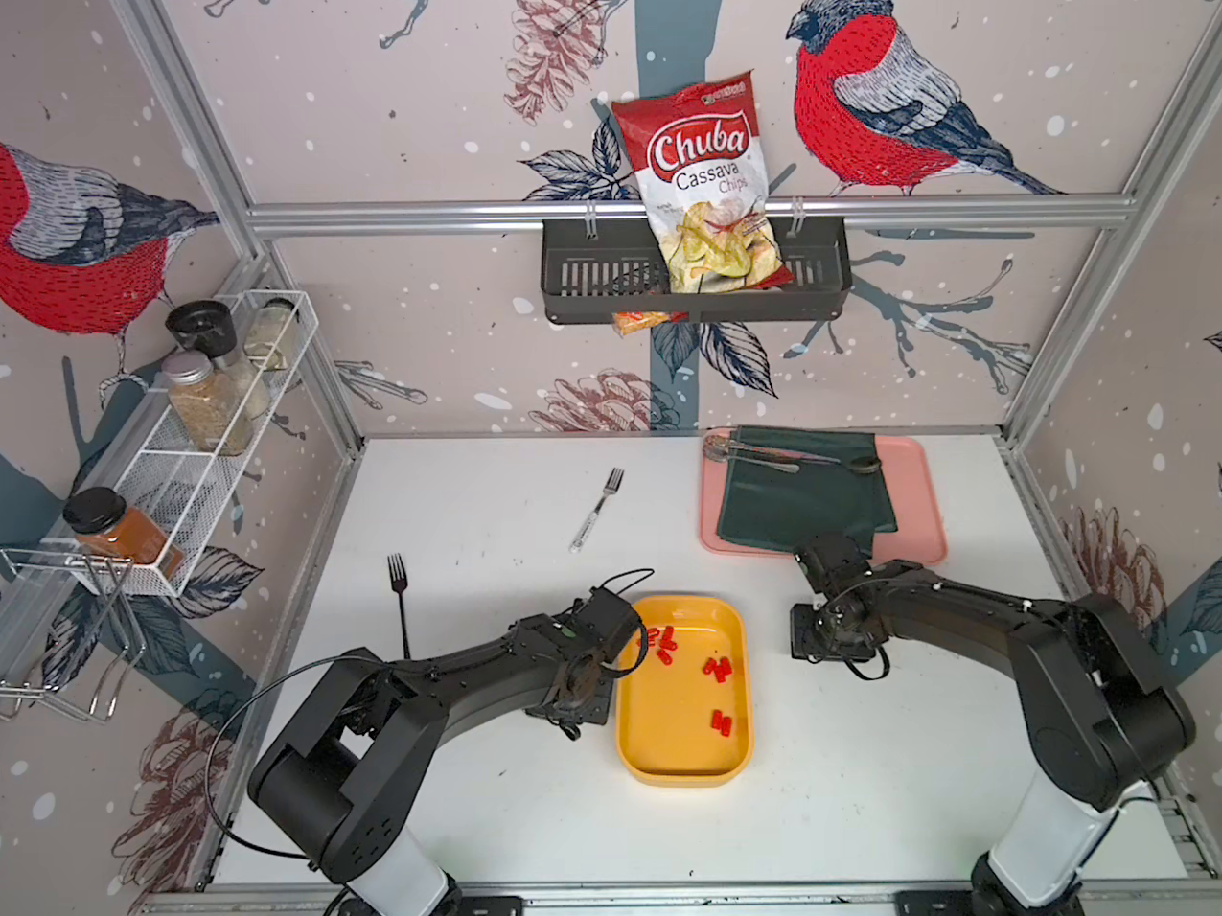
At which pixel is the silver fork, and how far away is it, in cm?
(618, 476), 116.2 cm
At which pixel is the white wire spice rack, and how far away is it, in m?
(201, 435), 0.750 m
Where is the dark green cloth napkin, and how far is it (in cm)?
(764, 505), 112.8 cm
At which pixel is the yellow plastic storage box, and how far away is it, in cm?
(686, 716), 89.7 cm
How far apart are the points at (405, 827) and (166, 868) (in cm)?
54.2
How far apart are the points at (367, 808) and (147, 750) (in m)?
0.519
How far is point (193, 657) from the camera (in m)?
0.865
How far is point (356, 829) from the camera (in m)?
0.444
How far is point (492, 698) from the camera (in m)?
0.557
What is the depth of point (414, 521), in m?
1.122
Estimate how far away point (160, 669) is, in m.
0.814
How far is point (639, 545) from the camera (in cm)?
107.9
